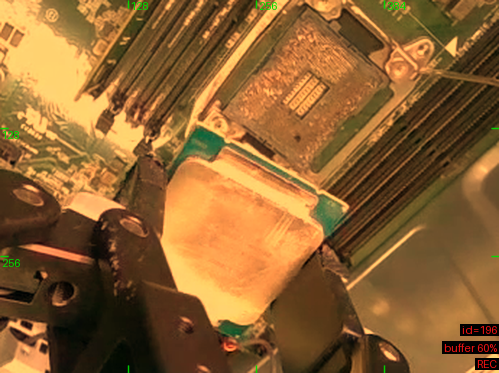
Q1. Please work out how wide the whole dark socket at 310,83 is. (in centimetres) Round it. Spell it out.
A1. Six centimetres

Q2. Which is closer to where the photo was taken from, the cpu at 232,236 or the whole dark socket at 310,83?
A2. The cpu

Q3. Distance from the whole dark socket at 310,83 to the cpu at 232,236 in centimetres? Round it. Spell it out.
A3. Fourteen centimetres

